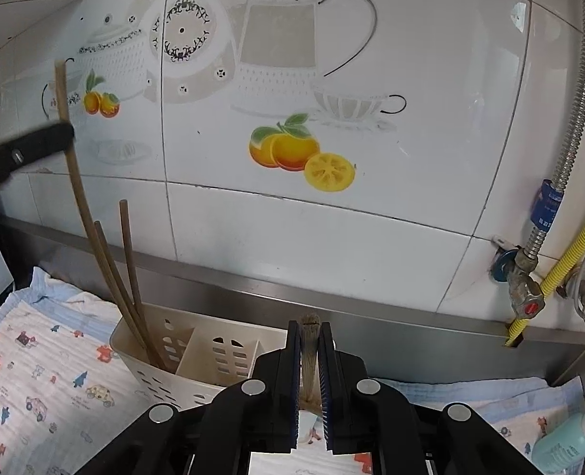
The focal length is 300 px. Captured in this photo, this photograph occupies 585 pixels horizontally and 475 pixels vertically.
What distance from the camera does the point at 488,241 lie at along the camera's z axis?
25.9 cm

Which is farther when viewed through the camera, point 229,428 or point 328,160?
point 328,160

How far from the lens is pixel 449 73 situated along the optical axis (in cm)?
19.2

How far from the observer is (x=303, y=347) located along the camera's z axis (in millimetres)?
116

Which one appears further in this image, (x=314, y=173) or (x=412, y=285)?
(x=412, y=285)

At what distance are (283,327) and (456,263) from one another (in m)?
0.213

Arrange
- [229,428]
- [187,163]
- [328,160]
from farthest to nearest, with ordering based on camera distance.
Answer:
[187,163] → [328,160] → [229,428]

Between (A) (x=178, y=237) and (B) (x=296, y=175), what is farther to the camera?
(A) (x=178, y=237)

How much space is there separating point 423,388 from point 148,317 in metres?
0.358

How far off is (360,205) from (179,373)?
23.0 centimetres

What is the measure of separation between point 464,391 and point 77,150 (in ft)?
2.062

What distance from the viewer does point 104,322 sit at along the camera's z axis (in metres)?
0.380

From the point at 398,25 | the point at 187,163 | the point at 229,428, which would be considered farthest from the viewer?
the point at 187,163

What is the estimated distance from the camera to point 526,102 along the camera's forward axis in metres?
0.180

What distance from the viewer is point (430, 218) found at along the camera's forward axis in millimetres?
264

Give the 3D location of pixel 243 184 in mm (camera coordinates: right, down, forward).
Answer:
(-49, -53, 290)

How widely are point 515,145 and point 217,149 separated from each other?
28.3 centimetres

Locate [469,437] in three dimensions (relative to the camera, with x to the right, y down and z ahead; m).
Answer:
(0.043, 0.049, 0.051)

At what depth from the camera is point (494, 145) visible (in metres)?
0.211

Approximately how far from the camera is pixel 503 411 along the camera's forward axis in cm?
29.1

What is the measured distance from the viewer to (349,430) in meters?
0.065

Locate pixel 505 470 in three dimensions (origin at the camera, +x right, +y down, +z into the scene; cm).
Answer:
(4.9, 5.3, 3.8)

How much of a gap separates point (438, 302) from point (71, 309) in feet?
1.830
